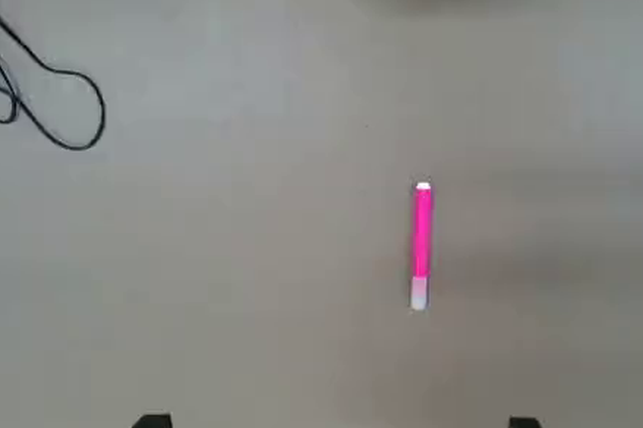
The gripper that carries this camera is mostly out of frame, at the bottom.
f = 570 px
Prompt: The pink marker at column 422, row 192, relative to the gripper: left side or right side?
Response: Right.

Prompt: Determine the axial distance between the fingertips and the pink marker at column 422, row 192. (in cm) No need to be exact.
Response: 43 centimeters.

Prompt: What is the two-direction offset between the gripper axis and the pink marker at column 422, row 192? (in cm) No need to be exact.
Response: 5 centimeters right, then 5 centimeters up.

